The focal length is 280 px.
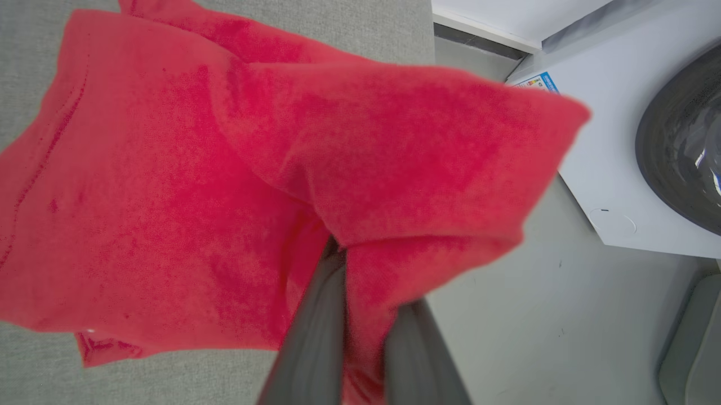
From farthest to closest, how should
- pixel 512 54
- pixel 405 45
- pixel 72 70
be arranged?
pixel 512 54
pixel 405 45
pixel 72 70

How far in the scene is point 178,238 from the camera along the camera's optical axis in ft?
0.409

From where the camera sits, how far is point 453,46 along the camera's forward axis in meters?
0.679

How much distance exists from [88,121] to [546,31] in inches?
32.29

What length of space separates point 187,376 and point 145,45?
0.173m

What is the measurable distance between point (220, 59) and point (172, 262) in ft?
0.309

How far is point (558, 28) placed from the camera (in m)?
0.603

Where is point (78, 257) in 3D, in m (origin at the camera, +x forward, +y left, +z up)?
(0.118, 0.125, -0.027)

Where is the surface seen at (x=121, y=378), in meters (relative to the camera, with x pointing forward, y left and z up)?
(0.140, 0.126, -0.097)

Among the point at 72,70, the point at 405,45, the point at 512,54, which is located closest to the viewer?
the point at 72,70

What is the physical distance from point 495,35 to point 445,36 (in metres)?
0.115

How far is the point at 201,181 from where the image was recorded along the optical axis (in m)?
0.128

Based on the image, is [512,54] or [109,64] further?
[512,54]

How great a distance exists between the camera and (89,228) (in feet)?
0.385

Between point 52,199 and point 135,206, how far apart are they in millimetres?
33

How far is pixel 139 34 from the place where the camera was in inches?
4.76

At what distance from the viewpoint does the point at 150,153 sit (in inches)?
4.80

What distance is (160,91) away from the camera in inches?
4.89

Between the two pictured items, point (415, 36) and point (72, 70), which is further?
point (415, 36)

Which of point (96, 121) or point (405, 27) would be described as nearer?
point (96, 121)

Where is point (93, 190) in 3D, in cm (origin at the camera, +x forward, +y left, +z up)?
(11.7, 11.6, 0.3)

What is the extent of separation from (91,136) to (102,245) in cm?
4.8

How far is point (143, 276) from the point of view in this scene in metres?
0.122
